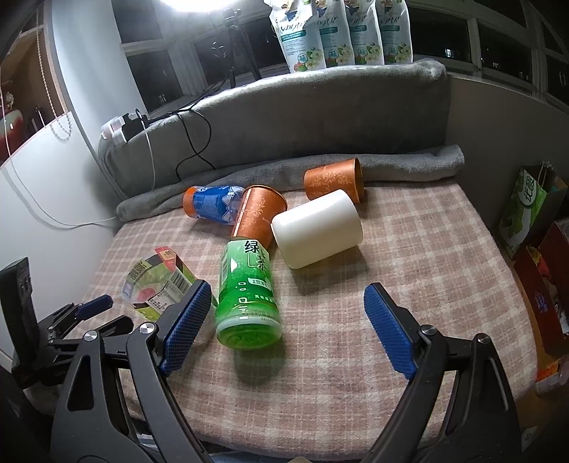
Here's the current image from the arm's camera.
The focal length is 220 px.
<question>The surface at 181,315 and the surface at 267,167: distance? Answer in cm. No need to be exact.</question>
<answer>It comes to 34 cm.</answer>
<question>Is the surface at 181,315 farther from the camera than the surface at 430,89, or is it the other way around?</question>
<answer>The surface at 430,89.</answer>
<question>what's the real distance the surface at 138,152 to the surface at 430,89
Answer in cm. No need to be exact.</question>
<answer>My estimate is 63 cm.</answer>
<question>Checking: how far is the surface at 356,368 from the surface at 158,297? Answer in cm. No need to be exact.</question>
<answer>I'd say 20 cm.</answer>
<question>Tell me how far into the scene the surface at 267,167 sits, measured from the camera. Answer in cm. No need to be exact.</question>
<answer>Depth: 39 cm.</answer>
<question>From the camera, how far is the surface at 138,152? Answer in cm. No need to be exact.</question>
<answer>About 42 cm.</answer>
